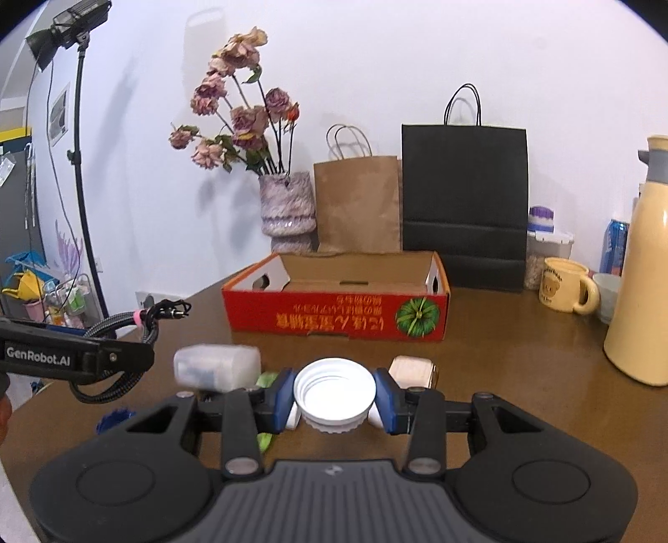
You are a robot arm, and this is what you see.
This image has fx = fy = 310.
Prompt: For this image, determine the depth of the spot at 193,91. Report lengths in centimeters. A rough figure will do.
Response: About 77cm.

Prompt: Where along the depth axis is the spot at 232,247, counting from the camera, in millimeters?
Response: The spot at 232,247 sits about 931mm away.

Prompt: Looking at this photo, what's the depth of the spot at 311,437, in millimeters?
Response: It's roughly 267mm from the lens.

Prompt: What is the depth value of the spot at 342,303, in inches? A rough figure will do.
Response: Somewhere near 16in.

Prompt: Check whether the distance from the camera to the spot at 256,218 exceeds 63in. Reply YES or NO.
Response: NO.

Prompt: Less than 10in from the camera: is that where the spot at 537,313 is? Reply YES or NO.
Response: NO.

